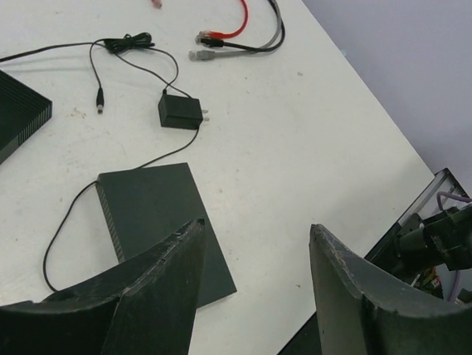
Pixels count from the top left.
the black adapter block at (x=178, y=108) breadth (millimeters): 53
